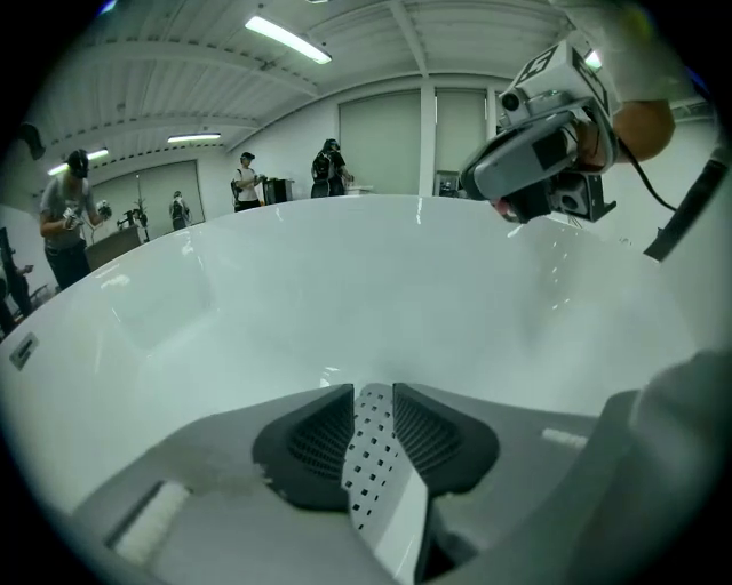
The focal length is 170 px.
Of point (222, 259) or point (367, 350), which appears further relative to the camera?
point (222, 259)

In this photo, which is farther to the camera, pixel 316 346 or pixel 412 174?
pixel 412 174

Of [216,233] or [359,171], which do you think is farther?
[359,171]

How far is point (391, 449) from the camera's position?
9.02 inches

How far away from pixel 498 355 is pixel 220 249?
1.103 m

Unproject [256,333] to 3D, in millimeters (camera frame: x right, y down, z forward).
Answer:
(-447, 143, 598)

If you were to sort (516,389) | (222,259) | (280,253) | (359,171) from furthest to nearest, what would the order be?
1. (359,171)
2. (222,259)
3. (280,253)
4. (516,389)

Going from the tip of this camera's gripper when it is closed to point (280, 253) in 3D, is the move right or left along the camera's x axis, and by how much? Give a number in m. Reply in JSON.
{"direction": "left", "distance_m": 0.282}

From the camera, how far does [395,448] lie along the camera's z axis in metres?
0.231

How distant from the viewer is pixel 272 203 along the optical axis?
2.433 metres

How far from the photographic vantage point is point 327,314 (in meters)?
0.478

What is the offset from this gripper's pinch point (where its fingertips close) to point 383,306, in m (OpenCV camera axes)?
(0.023, -0.029, 0.305)

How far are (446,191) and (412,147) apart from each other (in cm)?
89.9

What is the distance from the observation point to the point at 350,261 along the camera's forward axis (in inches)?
15.76

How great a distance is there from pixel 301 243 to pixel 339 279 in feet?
0.481

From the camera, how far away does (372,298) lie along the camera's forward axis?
16.44 inches

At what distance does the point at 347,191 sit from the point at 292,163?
69.64 inches

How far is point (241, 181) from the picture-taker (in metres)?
2.311

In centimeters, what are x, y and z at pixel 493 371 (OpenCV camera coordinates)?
(30.5, 18.7, 35.6)

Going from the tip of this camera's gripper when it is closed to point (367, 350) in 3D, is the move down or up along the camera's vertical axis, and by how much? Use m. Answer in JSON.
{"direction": "down", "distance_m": 0.091}

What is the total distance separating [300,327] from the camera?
52.7cm

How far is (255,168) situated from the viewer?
3158mm

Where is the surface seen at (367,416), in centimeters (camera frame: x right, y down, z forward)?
(-0.6, 22.5, 28.5)

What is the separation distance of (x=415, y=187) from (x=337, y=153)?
4.372 ft

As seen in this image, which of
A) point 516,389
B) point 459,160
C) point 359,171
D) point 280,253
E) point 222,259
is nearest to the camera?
point 516,389

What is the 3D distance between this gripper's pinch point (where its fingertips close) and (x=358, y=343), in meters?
0.360

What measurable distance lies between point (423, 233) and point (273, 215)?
42.0cm
